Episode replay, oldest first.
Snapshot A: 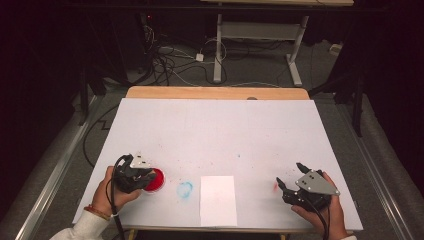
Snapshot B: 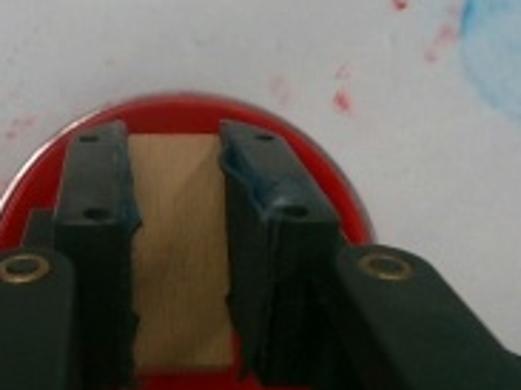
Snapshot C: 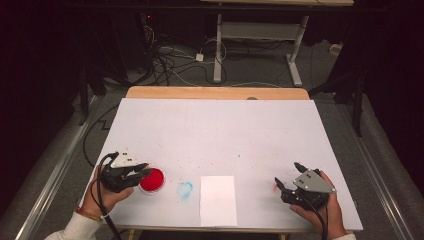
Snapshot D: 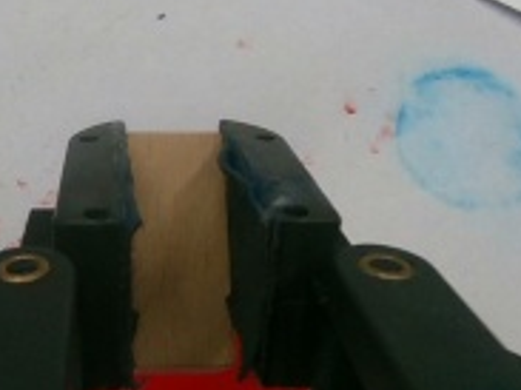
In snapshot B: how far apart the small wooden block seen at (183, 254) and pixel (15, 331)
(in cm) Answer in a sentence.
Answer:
The 3D distance between the small wooden block seen at (183, 254) and pixel (15, 331) comes to 4.3 centimetres.
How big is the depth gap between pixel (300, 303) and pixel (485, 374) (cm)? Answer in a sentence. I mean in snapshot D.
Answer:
The depth of pixel (300, 303) exceeds that of pixel (485, 374) by 2.3 centimetres.
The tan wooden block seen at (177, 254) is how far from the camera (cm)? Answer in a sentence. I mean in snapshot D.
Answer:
From the lens, the tan wooden block seen at (177, 254) is about 10.3 centimetres away.
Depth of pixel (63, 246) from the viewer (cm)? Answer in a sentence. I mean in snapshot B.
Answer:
The camera depth at pixel (63, 246) is 7.9 centimetres.
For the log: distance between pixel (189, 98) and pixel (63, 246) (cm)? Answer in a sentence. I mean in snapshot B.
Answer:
The estimated distance from pixel (63, 246) to pixel (189, 98) is 5.9 centimetres.
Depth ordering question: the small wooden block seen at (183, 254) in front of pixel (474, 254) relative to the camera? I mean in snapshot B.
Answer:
Yes
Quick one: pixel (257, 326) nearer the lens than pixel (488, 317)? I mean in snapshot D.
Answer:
Yes
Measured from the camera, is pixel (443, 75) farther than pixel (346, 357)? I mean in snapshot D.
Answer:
Yes
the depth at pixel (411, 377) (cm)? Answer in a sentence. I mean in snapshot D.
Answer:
From where the picture was taken, pixel (411, 377) is about 6.4 centimetres away.
